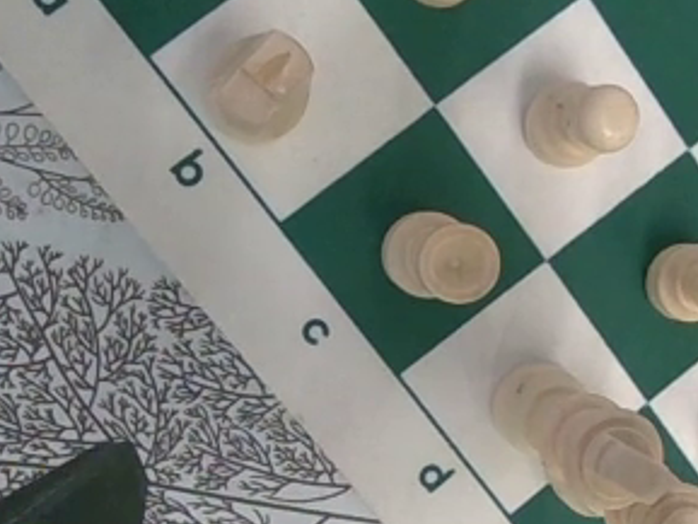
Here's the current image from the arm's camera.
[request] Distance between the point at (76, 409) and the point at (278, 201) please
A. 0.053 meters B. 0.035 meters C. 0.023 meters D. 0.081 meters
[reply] A
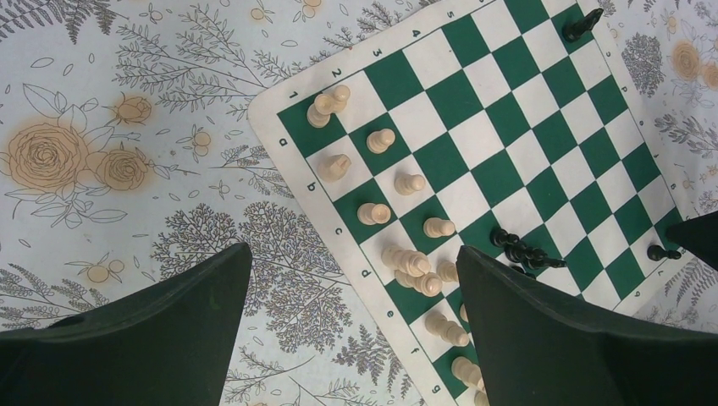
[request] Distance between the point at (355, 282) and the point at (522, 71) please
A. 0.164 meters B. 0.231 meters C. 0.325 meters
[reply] B
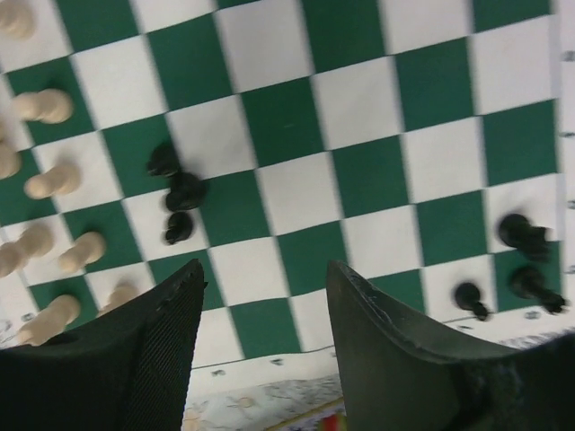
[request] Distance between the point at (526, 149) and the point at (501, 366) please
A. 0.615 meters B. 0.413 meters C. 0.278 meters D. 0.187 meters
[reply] D
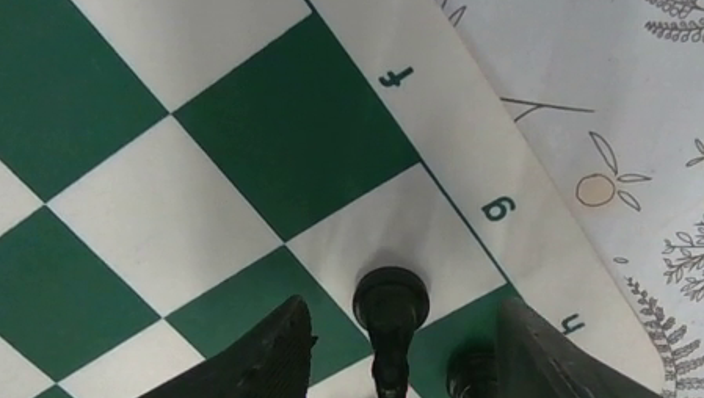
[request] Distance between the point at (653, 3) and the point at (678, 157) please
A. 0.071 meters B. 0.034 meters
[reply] B
